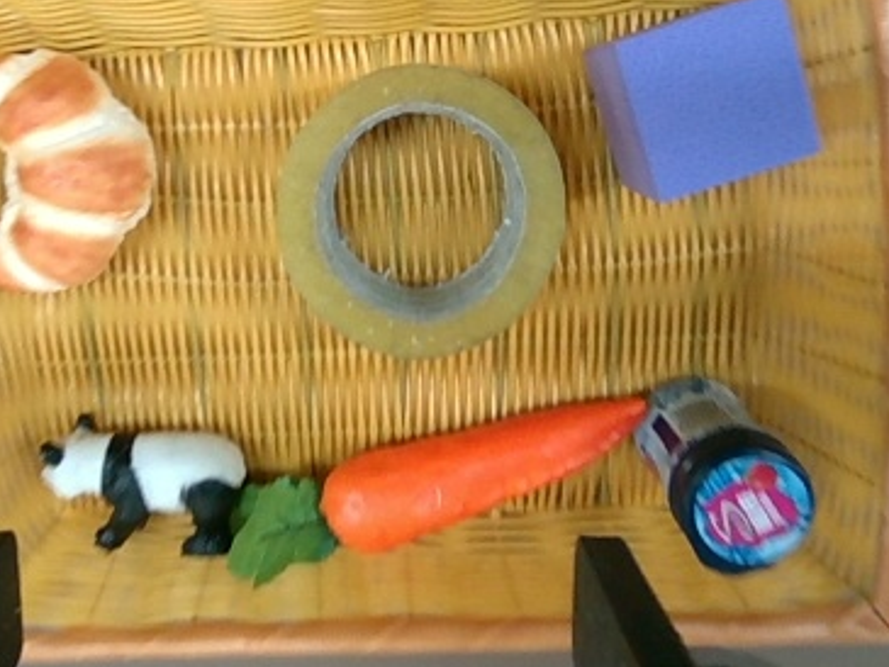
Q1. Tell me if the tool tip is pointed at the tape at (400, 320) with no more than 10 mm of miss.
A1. no

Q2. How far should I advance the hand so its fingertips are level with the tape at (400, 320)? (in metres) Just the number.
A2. 0.205

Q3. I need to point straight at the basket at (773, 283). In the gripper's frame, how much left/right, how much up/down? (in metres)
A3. right by 0.186 / up by 0.021

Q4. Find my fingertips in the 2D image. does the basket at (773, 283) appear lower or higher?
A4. higher

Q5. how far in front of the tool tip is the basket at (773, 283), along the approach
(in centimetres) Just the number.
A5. 23.7

